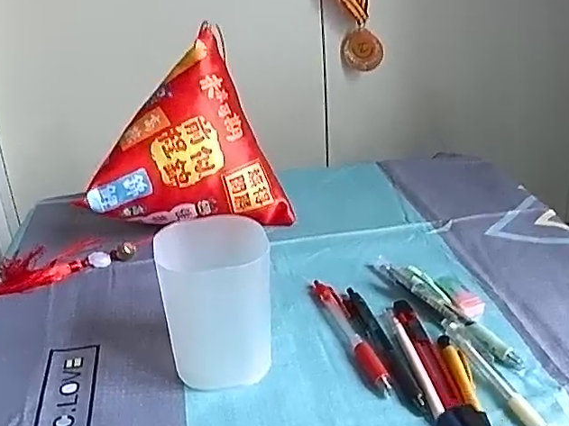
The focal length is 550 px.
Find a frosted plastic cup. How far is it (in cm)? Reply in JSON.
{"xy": [212, 301], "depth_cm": 32.5}
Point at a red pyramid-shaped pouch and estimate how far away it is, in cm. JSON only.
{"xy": [203, 148], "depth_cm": 49.8}
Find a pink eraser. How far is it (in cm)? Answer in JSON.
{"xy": [469, 305], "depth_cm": 39.5}
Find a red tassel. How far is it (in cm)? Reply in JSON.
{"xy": [22, 278], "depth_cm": 49.2}
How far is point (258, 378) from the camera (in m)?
0.37
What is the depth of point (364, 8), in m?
0.74
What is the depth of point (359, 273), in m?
0.46
